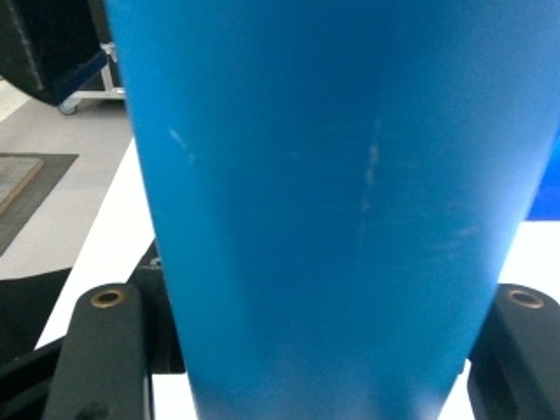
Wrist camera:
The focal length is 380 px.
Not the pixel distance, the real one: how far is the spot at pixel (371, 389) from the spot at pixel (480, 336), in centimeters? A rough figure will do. 3 centimeters
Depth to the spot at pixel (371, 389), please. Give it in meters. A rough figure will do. 0.06 meters
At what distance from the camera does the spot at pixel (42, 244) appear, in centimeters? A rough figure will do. 117 centimeters
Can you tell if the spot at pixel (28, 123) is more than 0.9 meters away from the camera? yes
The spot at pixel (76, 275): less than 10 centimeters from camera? no
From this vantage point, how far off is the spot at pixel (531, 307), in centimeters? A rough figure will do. 7 centimeters
